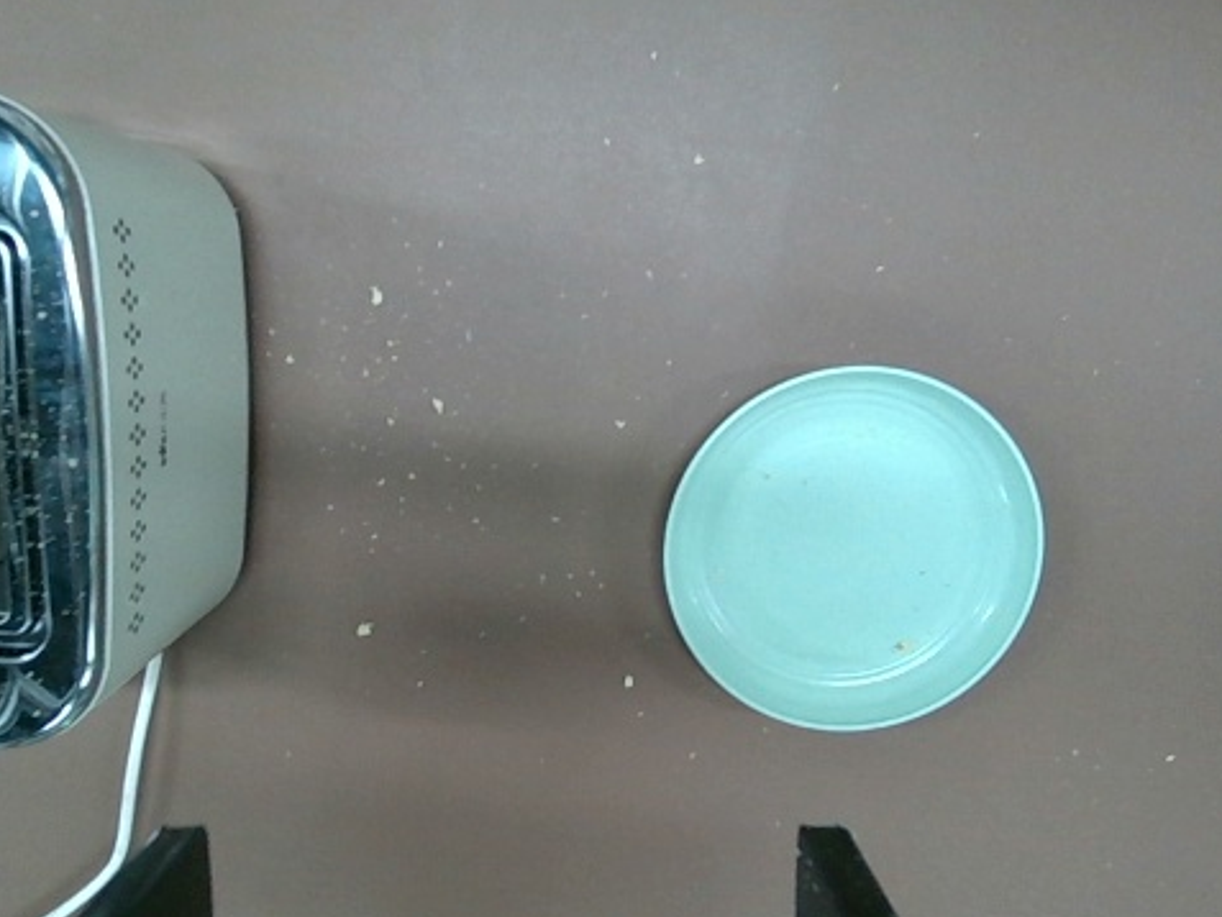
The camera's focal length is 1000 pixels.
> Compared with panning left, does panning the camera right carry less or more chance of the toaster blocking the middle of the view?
less
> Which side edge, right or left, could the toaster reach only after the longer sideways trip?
right
